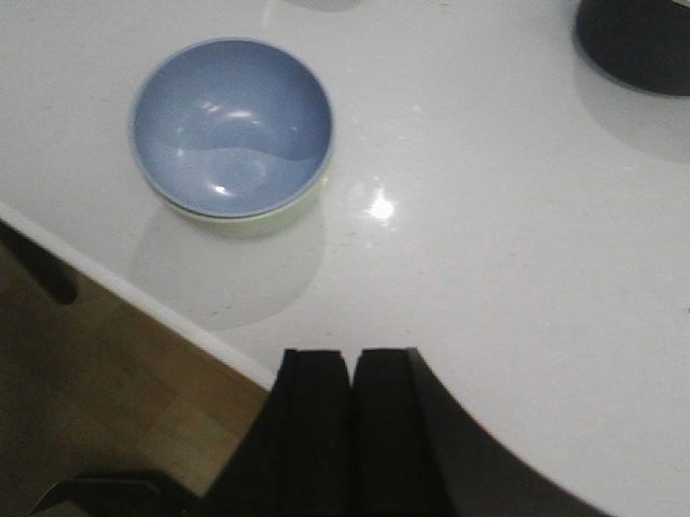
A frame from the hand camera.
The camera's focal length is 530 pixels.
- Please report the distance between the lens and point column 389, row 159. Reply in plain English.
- In this image, the depth of point column 389, row 159 is roughly 43.6 cm.
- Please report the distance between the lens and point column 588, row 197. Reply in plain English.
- In this image, the depth of point column 588, row 197 is roughly 41.9 cm.
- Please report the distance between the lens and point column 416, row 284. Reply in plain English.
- In this image, the depth of point column 416, row 284 is roughly 38.1 cm.
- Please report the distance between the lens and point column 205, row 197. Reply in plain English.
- In this image, the depth of point column 205, row 197 is roughly 40.1 cm.
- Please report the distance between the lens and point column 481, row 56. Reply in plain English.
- In this image, the depth of point column 481, row 56 is roughly 49.7 cm.
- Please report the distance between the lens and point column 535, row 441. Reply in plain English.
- In this image, the depth of point column 535, row 441 is roughly 33.0 cm.
